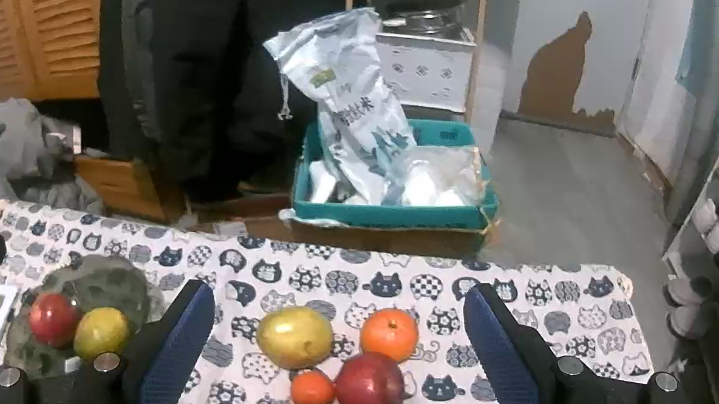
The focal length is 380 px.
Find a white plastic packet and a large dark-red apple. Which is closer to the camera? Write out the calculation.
White plastic packet: pixel (328, 56), depth ≈ 61.5 cm
Large dark-red apple: pixel (369, 384), depth ≈ 30.9 cm
Depths: 30.9 < 61.5
Closer: large dark-red apple
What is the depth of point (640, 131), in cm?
134.7
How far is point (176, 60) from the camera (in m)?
0.580
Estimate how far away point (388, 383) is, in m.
0.313
